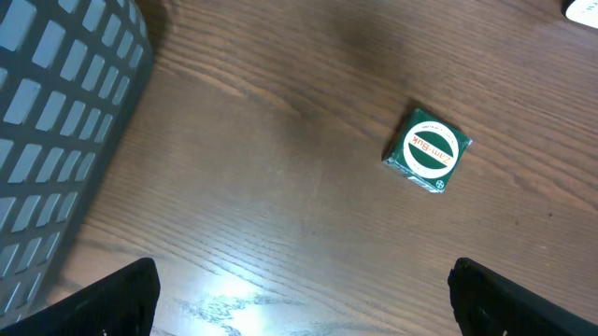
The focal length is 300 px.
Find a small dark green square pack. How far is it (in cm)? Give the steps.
Location: (424, 155)
Edges: (411, 180), (444, 123)
Apparent size = √((444 − 411)² + (180 − 123)²) = 66 px
Real size ≈ 6.5 cm
Distance = focal length × real size ÷ apparent size = 300 × 6.5 ÷ 66 = 29.5 cm
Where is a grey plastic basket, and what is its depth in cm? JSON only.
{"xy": [78, 57], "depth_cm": 19.9}
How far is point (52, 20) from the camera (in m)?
0.171
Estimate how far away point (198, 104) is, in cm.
32.1
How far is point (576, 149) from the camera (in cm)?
33.0
